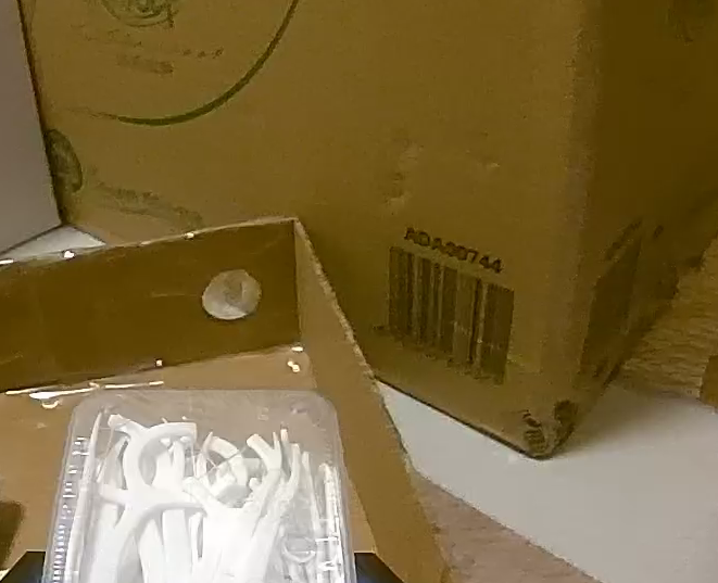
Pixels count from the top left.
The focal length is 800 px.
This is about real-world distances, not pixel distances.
The spot at (513, 558) and the spot at (437, 189) sit about 5in from each other.
Measured in 3D, the distance from the spot at (244, 287) to the spot at (556, 113) is 6in.
Between the spot at (205, 472) and the spot at (437, 189), the one closer to the camera is the spot at (205, 472).
Between the spot at (554, 405) and the spot at (205, 472), the distance is 8in.
The depth at the spot at (554, 405) is 12in.
From the camera's viewpoint, the closer of the spot at (513, 558) and the spot at (244, 287) is the spot at (513, 558).
The spot at (634, 393) has a depth from the camera of 13in.
